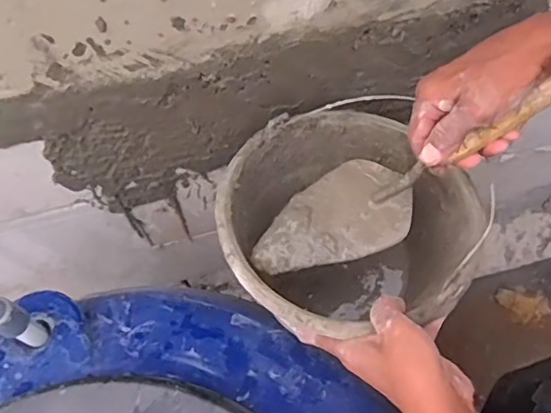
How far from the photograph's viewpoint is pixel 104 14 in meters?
0.451

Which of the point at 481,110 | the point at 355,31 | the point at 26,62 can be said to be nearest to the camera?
the point at 481,110

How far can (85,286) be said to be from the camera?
958 mm

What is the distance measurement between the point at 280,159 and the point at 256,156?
0.144 ft

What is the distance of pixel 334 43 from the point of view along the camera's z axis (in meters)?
0.553

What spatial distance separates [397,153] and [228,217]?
0.217m

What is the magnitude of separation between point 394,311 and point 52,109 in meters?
0.362

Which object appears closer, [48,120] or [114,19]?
[114,19]

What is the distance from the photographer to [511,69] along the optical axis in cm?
42.1

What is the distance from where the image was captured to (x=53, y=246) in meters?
0.795

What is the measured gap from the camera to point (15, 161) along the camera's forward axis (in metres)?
0.595

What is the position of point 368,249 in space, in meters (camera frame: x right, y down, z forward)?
(0.086, 0.040, 0.514)

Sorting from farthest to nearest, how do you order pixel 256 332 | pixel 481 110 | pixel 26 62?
pixel 256 332
pixel 26 62
pixel 481 110

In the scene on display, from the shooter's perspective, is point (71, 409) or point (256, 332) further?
point (256, 332)

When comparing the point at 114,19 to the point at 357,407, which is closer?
the point at 114,19

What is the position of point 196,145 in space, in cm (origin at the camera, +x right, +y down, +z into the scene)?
(-9.1, -7.1, 65.3)

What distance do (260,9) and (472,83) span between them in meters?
0.190

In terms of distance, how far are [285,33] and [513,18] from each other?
0.830ft

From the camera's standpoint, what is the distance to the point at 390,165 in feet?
2.067

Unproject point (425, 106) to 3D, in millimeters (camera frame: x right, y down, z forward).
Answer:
(125, -83, 463)

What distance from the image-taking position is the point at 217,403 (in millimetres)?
501

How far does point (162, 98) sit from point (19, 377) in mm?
308

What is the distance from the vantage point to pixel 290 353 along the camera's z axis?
0.589 meters
